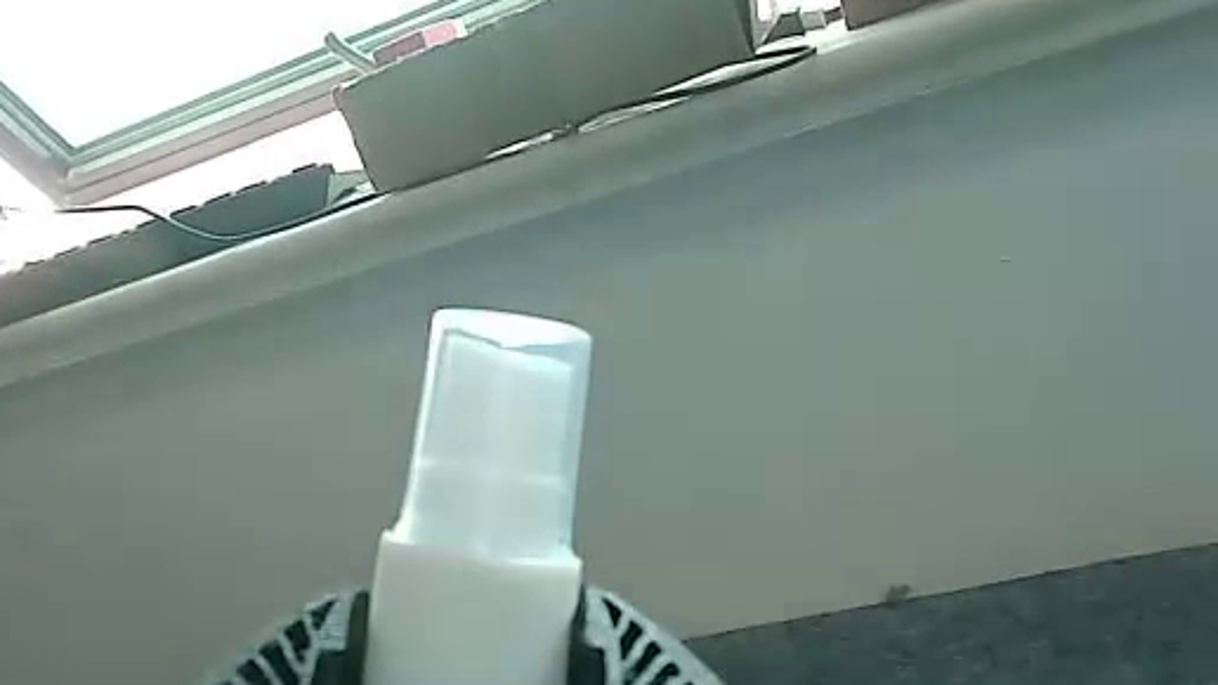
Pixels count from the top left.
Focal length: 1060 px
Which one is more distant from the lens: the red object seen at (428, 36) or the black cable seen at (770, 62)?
the red object
